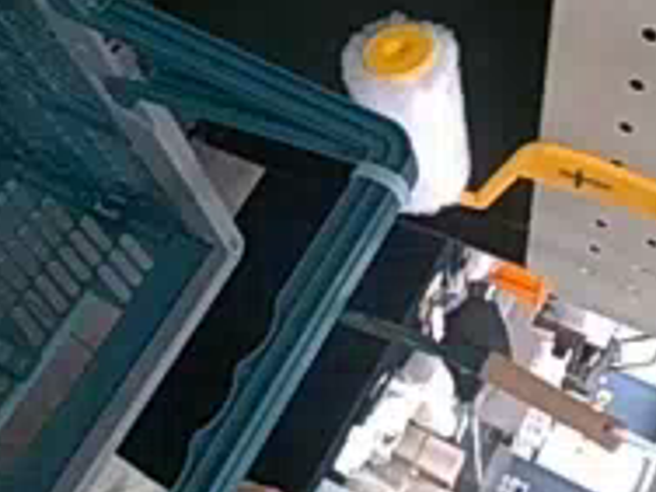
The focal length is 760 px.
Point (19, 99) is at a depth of 13 inches.
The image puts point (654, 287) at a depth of 17 inches.
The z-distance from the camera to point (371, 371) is 50 inches.
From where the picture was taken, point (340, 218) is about 8 inches away.
